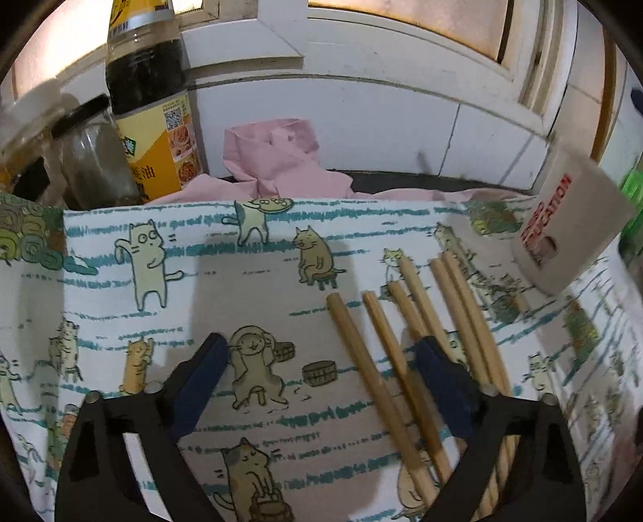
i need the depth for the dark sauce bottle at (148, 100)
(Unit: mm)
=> 99 millimetres.
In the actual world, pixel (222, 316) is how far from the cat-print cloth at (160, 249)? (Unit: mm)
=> 52 millimetres.
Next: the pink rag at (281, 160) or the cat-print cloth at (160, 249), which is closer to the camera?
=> The cat-print cloth.
